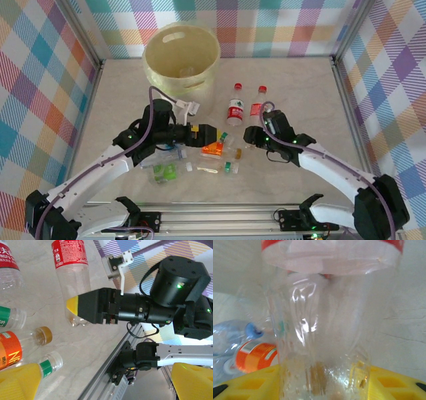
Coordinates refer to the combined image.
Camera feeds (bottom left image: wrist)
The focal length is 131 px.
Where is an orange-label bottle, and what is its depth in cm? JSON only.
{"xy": [8, 350], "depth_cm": 20.3}
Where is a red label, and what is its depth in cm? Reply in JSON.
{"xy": [70, 254], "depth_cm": 22.8}
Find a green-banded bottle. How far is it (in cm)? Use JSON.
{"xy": [50, 365], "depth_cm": 25.6}
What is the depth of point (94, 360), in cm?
41.3
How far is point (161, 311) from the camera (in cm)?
23.6
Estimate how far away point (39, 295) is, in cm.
33.4
